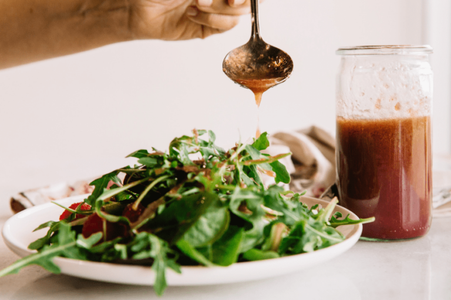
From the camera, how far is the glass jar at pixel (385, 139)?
Its depth is about 45.8cm.
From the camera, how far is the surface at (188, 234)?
Its depth is about 35.2cm.
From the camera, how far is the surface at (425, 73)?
Its depth is about 46.4cm.
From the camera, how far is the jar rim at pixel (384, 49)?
Its depth is about 45.9cm.
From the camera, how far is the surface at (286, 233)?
Its depth is about 38.8cm.
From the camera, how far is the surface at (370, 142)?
Its depth is about 46.1cm.
